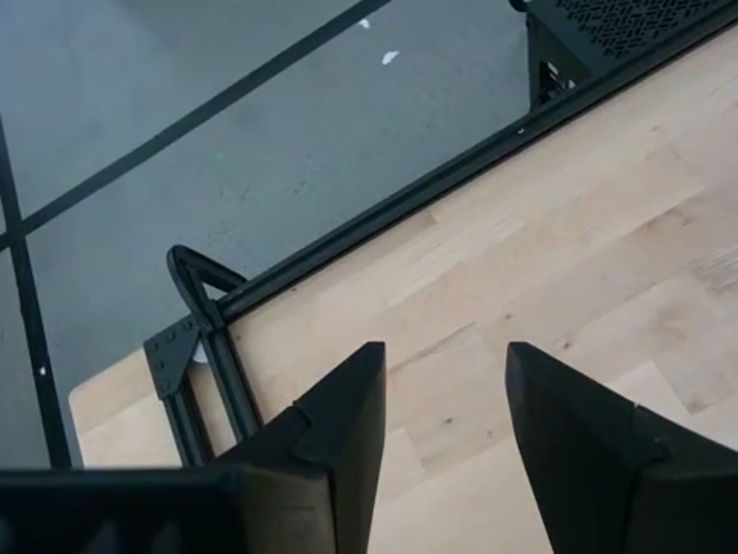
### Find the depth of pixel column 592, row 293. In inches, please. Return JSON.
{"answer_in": 15.4}

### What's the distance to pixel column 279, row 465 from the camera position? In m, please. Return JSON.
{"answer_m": 0.058}

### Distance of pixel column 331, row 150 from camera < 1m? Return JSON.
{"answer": false}

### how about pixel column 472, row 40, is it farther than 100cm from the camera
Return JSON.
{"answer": true}

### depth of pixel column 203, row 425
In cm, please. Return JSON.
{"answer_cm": 46.0}

